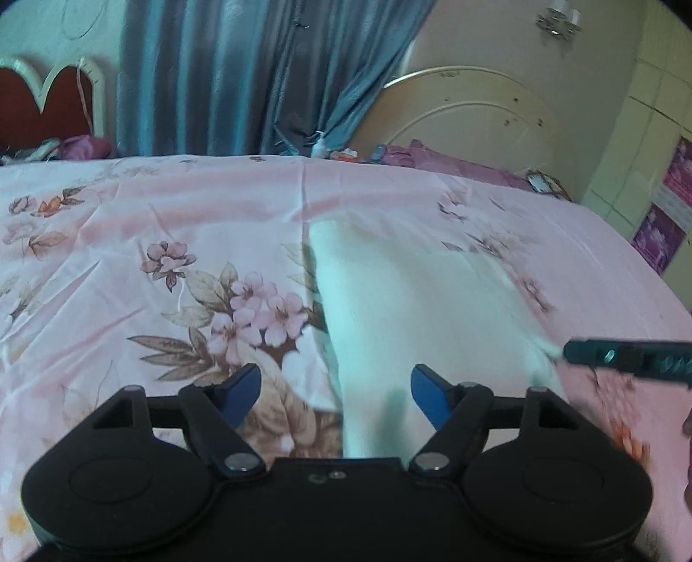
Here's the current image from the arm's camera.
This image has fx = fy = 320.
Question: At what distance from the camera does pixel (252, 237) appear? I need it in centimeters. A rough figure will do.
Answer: 31 cm

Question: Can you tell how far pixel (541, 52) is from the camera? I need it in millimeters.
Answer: 1214 mm

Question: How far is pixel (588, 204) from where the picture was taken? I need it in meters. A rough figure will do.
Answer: 2.00 m

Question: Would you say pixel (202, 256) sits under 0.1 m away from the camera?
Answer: no

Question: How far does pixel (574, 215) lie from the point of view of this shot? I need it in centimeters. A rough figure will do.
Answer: 63 cm

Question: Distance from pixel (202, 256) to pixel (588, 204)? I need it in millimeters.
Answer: 2878 mm

